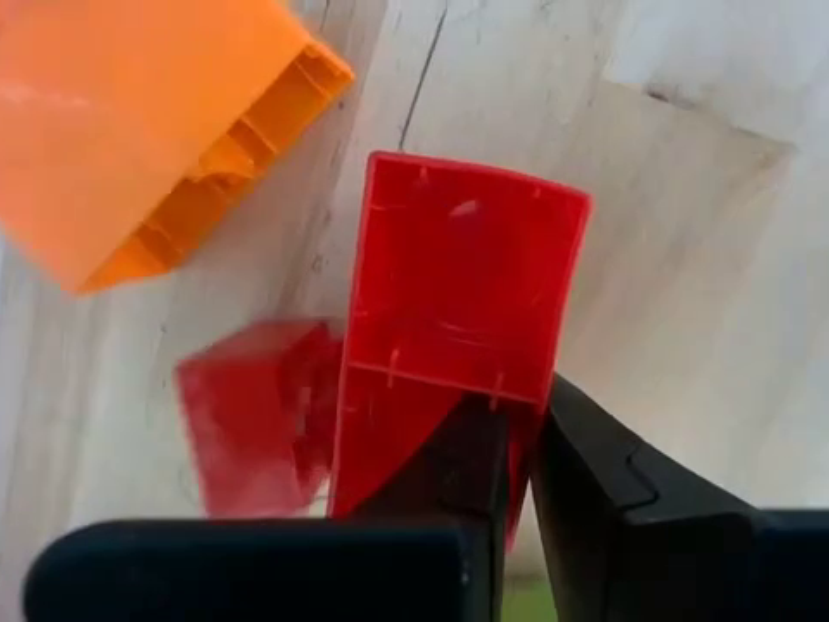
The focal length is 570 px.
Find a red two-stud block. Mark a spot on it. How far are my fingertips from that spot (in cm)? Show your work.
Where the fingertips would meet: at (528, 404), depth ≈ 10.9 cm
Red two-stud block: at (468, 225), depth ≈ 8.4 cm
Ahead = object depth - fingertip depth = 8.4 - 10.9 = -2.5 cm
Right of the fingertips ≈ -1.1 cm
Down from the fingertips ≈ -3.1 cm
Straight-line distance = √(ahead² + right² + down²) = √((-2.5)² + (-1.1)² + (-3.1)²) = 4.1 cm
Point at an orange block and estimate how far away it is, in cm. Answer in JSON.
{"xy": [116, 120], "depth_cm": 9.3}
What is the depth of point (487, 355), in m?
0.088
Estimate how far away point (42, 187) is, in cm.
9.5
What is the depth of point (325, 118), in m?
0.122
